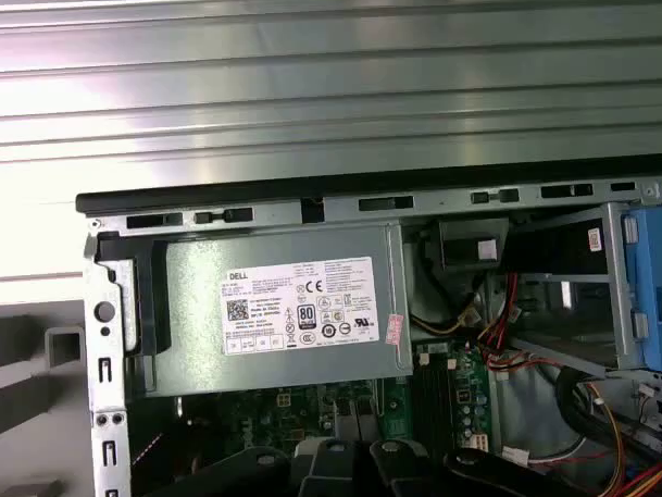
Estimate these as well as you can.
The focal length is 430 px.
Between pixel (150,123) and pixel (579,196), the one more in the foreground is pixel (579,196).
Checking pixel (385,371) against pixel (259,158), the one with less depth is pixel (385,371).
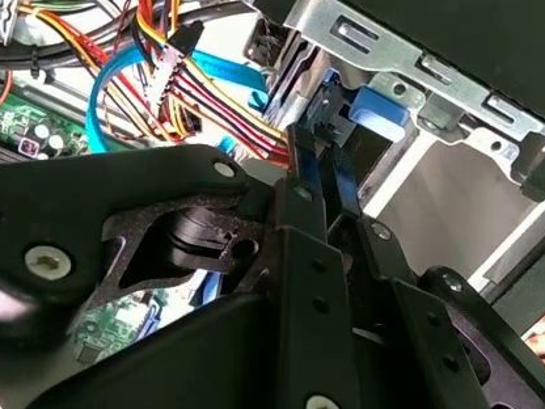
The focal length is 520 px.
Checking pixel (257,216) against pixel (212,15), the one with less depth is pixel (257,216).
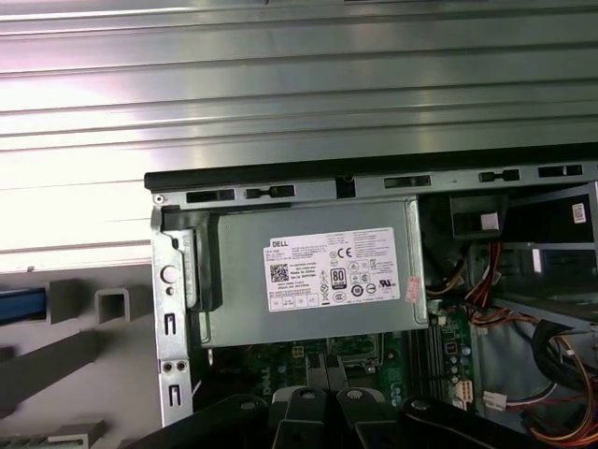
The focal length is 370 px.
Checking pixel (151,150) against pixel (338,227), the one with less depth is pixel (338,227).
